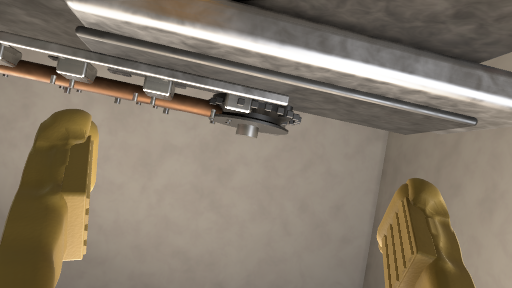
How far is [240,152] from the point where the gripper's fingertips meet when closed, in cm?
313.1

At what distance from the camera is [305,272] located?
10.827 feet

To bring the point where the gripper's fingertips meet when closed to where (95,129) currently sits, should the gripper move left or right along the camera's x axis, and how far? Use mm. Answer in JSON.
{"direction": "left", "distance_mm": 47}

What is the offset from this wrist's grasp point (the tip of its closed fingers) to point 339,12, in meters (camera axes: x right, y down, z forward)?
(0.175, -0.284, 0.660)

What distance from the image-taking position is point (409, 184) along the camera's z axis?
0.131m

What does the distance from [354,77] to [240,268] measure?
2.648 m

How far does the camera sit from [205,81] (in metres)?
1.043

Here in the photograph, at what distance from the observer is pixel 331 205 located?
11.026 ft

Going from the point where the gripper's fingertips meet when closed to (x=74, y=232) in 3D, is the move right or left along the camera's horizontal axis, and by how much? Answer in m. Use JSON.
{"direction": "left", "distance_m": 0.042}

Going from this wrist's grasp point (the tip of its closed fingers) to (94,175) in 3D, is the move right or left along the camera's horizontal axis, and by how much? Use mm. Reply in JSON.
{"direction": "left", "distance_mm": 50}

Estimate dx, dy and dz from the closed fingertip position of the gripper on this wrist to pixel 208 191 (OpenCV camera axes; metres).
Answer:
(-0.394, 0.383, 3.074)

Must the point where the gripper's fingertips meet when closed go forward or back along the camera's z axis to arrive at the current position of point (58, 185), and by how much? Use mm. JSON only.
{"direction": "back", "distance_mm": 43}

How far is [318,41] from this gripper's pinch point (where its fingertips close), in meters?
0.753

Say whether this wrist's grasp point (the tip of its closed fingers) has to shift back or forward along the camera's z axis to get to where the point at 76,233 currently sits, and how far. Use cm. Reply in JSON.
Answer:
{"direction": "back", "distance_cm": 4.0}

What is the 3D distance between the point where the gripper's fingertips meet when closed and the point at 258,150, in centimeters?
315.2

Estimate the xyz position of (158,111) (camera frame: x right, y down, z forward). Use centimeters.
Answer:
(-80.5, -26.8, 317.7)

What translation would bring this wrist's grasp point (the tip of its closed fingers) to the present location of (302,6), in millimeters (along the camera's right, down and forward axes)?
(99, -298, 665)

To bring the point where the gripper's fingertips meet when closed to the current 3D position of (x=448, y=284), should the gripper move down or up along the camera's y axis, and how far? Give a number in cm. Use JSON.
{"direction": "down", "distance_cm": 2.2}

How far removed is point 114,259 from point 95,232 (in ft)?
0.864

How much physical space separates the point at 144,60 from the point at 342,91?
1.691ft
